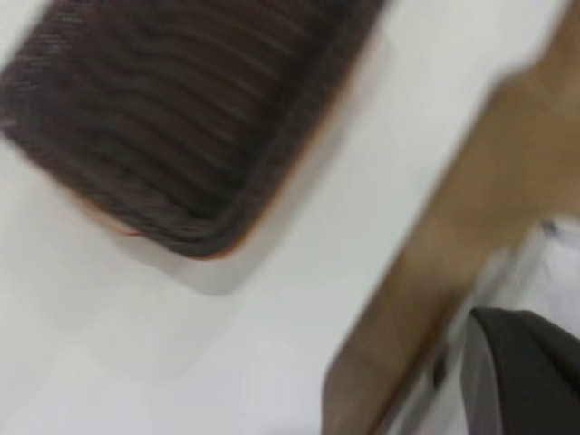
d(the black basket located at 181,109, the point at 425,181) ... 23 cm.
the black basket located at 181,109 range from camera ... 50 cm.
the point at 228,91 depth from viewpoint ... 51 cm.
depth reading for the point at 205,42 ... 52 cm.
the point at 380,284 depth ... 48 cm.
